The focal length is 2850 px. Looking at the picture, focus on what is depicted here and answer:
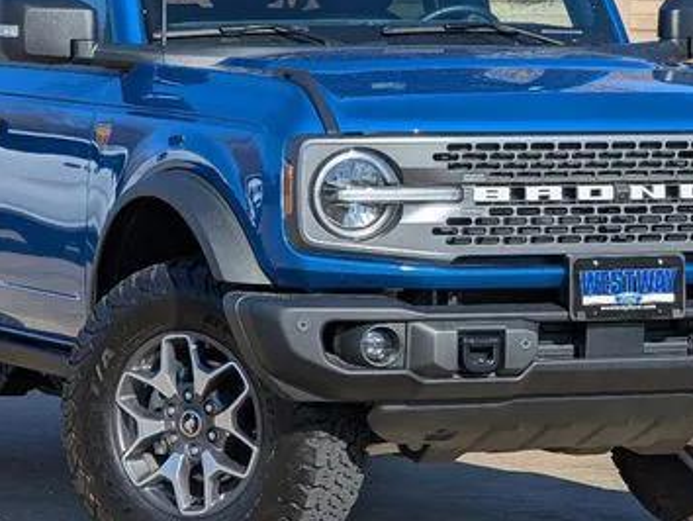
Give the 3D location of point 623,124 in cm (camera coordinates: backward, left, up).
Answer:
(-708, -69, 34)

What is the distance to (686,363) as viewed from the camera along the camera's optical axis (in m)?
7.03

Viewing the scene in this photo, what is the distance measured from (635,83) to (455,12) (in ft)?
3.59

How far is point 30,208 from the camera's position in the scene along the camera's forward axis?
26.9 ft

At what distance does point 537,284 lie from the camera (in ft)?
23.0

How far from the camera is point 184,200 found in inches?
283

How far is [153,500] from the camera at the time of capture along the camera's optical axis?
7.34m

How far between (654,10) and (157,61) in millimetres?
15197

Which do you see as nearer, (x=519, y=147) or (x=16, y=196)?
(x=519, y=147)

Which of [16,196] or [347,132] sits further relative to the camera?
[16,196]

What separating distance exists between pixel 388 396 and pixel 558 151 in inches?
29.6

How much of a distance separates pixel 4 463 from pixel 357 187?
3.24 m

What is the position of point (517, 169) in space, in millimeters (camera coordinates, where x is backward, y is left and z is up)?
(-6993, -420, 223)

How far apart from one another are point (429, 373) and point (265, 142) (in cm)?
70

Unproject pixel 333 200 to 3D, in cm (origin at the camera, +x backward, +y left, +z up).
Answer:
(-686, 3, 14)

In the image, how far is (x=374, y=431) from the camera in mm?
7038

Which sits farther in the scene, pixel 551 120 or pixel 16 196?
pixel 16 196

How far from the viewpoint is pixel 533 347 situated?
6876 millimetres

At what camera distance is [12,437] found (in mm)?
10402

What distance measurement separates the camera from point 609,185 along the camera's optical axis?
7.09 metres

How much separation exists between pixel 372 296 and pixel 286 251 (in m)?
0.24
